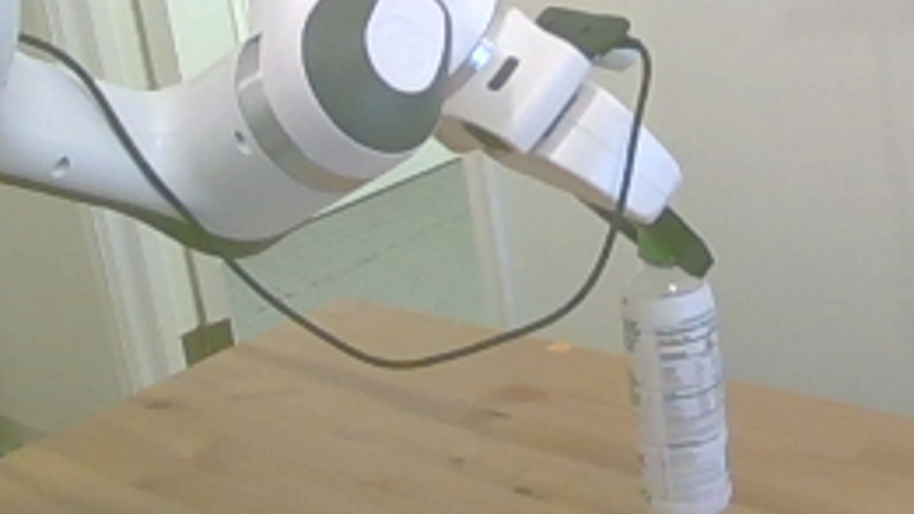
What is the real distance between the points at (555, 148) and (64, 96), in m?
0.25
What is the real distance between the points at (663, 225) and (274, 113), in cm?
27.5
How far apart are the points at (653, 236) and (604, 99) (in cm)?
13.3
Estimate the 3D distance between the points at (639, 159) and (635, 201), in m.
0.02
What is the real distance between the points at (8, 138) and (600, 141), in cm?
29.2
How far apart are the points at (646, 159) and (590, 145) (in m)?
0.03
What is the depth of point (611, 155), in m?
0.73
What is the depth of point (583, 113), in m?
0.73
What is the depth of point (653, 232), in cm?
83.6
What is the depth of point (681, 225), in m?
0.85
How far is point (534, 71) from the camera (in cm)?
73.4
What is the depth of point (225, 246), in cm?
73.0
